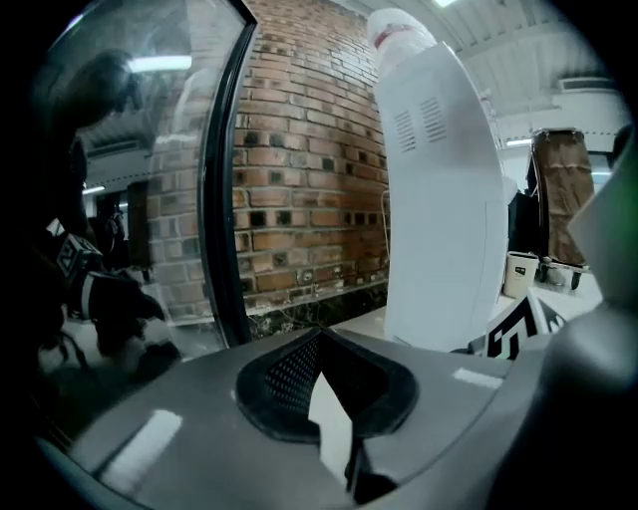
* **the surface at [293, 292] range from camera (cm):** 45.8
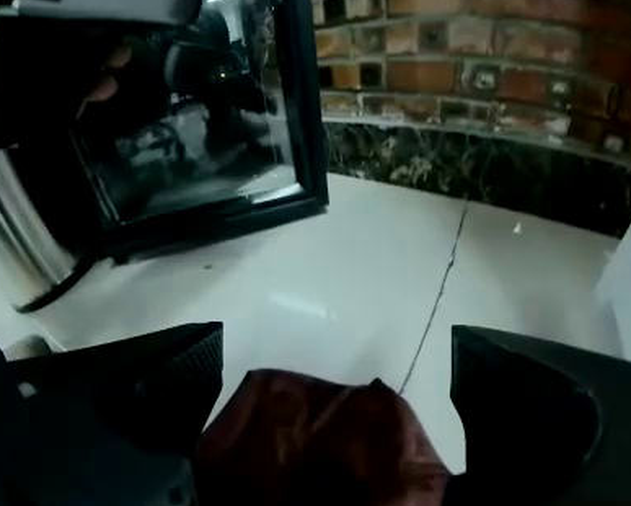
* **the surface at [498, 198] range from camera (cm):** 33.5
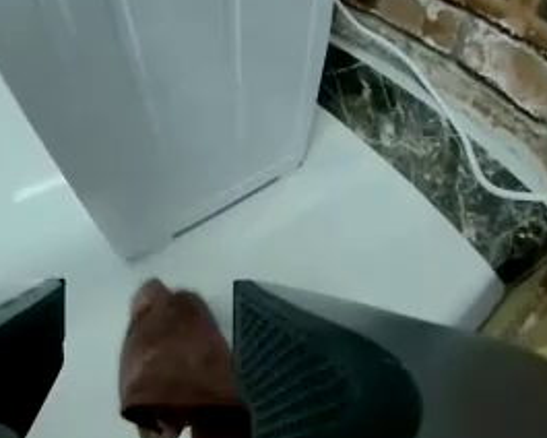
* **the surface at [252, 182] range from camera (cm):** 40.3
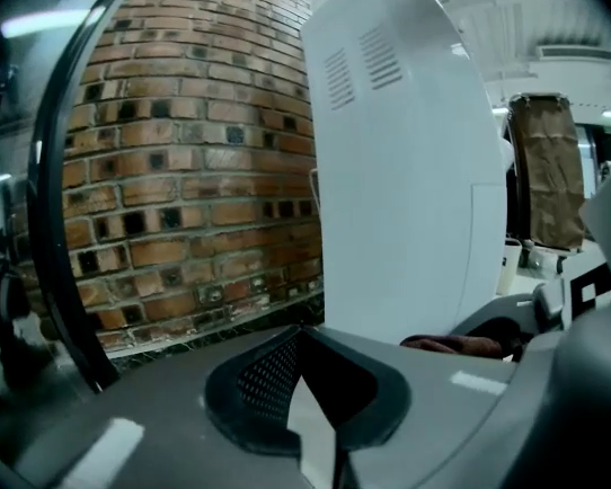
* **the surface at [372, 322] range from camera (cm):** 27.0
